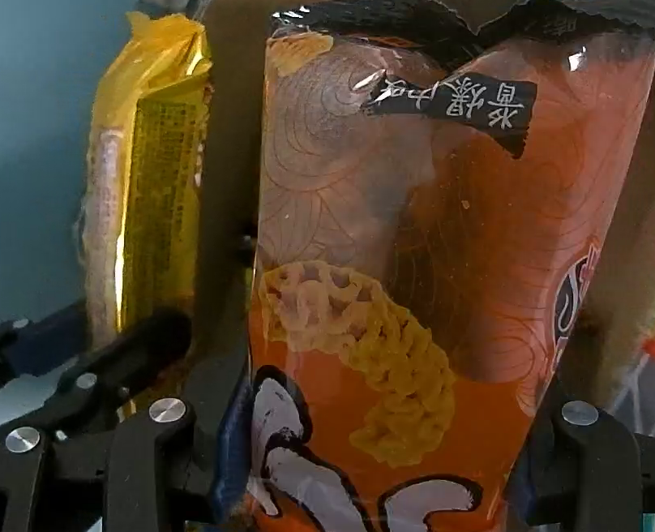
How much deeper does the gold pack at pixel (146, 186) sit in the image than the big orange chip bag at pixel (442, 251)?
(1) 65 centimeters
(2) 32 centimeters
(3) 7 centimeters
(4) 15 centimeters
(3) 7 centimeters
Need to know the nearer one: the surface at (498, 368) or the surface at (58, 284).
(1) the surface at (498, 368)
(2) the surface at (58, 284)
(1) the surface at (498, 368)
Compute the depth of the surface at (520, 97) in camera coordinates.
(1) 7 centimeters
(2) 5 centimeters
(1) 7 centimeters
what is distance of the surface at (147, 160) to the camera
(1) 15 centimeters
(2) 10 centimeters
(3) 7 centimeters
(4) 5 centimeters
(1) 15 centimeters
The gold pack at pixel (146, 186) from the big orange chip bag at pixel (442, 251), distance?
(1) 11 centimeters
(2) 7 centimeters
(1) 11 centimeters
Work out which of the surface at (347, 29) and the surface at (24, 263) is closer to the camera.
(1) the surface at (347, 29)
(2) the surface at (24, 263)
(1) the surface at (347, 29)
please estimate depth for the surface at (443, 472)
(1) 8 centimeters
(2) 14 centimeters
(1) 8 centimeters
